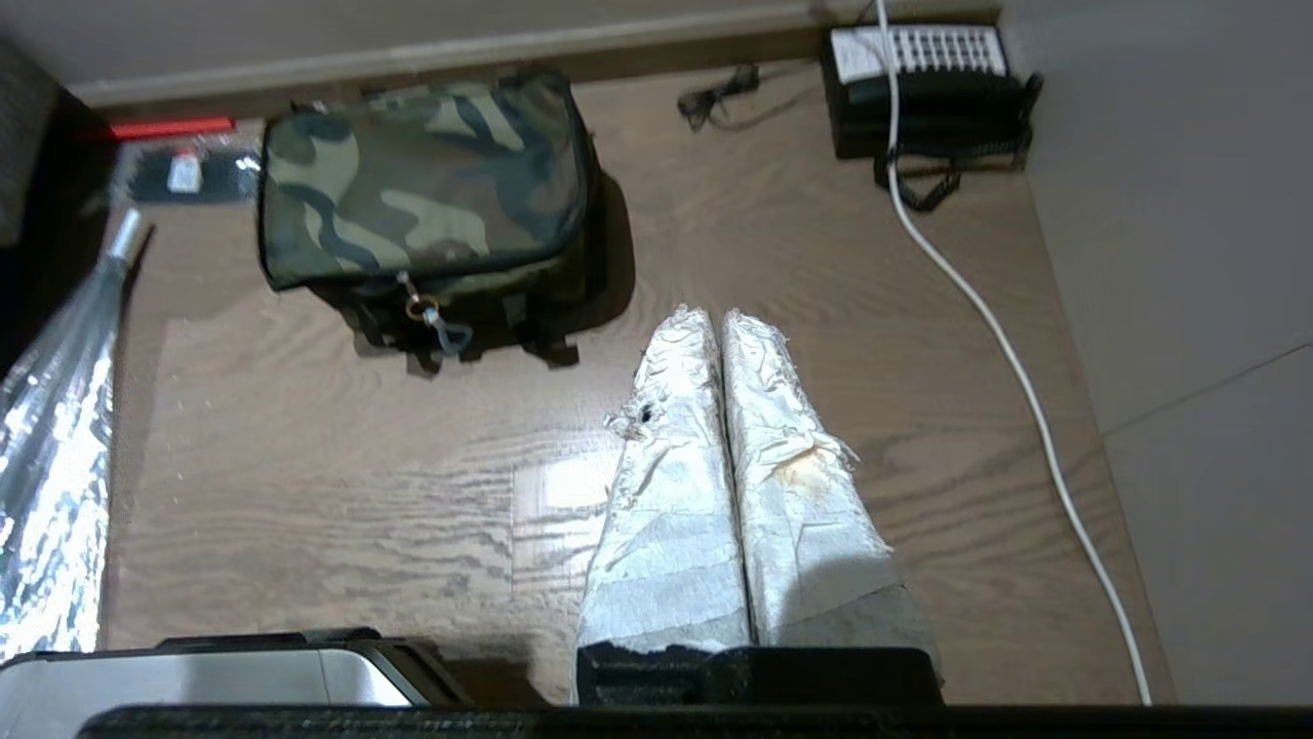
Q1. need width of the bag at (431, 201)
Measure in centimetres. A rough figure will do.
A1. 31 centimetres

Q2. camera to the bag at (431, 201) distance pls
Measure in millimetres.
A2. 610 millimetres

